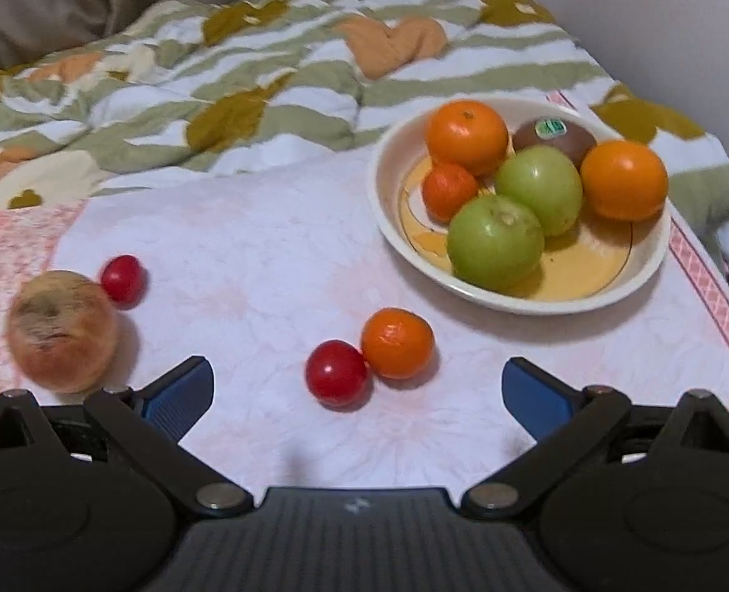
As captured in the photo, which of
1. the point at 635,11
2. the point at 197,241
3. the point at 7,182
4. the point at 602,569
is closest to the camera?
the point at 602,569

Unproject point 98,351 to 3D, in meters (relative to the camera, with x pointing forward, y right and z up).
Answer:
(0.224, -0.145, -0.033)

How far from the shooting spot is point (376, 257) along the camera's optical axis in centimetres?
28.9

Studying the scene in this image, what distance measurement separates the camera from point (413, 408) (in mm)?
231

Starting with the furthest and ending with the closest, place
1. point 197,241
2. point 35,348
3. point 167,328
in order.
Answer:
point 197,241
point 167,328
point 35,348

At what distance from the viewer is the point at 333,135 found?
0.633 meters

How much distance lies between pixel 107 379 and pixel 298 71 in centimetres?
63.0

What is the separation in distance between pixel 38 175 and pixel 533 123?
0.746 metres

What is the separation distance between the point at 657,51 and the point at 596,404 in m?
0.991

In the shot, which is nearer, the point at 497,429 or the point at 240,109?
the point at 497,429

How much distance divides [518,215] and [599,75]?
67.4 cm

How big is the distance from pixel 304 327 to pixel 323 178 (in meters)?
0.126

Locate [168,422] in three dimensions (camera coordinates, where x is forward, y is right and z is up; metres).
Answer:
(0.102, -0.047, -0.031)

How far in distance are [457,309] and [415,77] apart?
632 millimetres

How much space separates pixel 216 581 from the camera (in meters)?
0.043

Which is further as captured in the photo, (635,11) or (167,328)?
(635,11)

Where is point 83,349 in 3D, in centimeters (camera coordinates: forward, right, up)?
(21.5, -14.9, -3.2)

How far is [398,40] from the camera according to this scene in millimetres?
780

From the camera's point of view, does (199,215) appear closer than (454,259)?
No

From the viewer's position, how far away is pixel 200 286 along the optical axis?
285 millimetres

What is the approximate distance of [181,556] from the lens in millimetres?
46

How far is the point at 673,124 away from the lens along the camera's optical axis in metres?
0.470

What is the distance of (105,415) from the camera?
0.256ft
